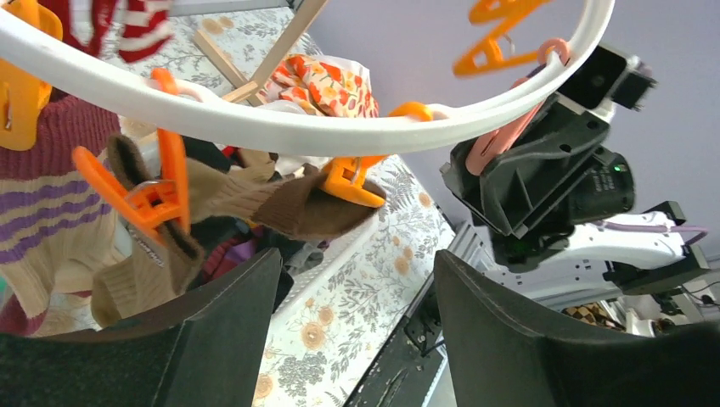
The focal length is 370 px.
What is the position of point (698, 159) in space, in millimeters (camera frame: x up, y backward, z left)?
(88, -670, -625)

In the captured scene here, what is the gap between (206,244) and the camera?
1.459 feet

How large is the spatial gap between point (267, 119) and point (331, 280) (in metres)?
0.571

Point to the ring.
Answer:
[280,127]

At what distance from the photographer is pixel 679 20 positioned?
595 mm

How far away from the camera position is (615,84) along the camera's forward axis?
0.852 feet

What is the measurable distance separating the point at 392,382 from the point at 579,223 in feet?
1.433

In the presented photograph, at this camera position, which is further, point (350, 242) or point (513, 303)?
point (350, 242)

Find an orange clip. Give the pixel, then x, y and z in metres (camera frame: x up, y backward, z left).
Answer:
(350, 181), at (0.012, -0.162, 0.005)

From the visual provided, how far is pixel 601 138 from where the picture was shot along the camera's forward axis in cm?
24.4

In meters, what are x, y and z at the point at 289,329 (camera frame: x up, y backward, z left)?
(-0.186, -0.554, 0.111)

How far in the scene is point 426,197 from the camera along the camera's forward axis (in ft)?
3.036

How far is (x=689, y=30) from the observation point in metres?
0.594

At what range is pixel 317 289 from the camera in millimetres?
615

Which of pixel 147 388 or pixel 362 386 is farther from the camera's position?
pixel 362 386

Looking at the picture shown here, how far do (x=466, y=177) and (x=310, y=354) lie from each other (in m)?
0.431

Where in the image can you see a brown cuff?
(301,208)

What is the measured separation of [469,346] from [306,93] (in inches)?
26.79

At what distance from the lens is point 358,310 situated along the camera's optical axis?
2.129 ft

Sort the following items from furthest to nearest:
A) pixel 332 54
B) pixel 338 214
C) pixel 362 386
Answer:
pixel 332 54 > pixel 362 386 > pixel 338 214
